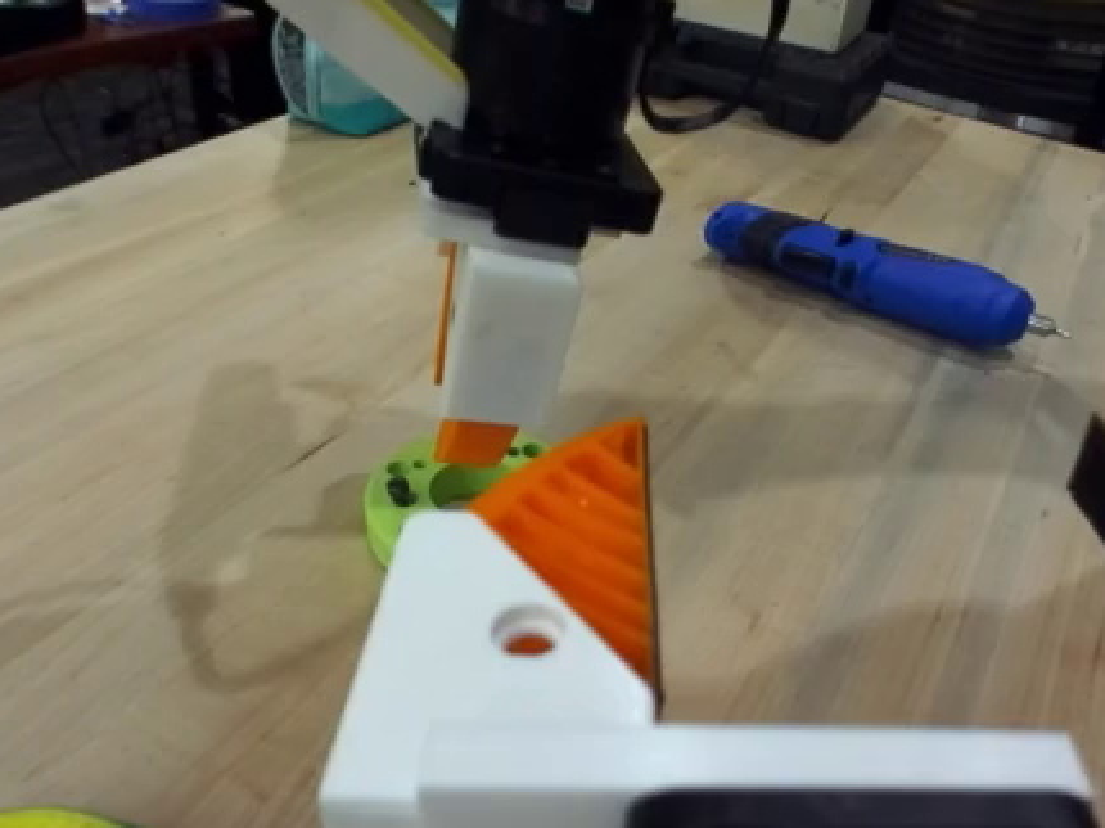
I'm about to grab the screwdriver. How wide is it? 4.7 centimetres
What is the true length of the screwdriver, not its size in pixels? 20.9 centimetres
